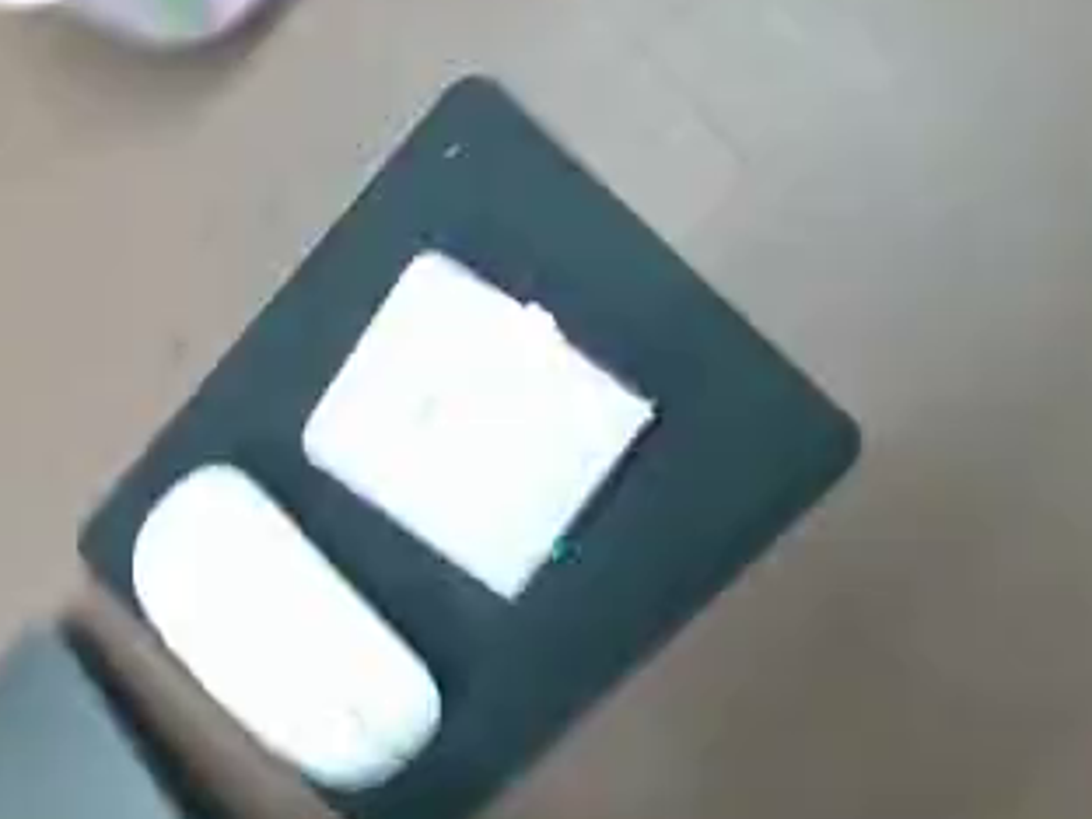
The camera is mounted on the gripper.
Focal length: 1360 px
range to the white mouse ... 43.2 cm
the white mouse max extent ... 11.8 cm
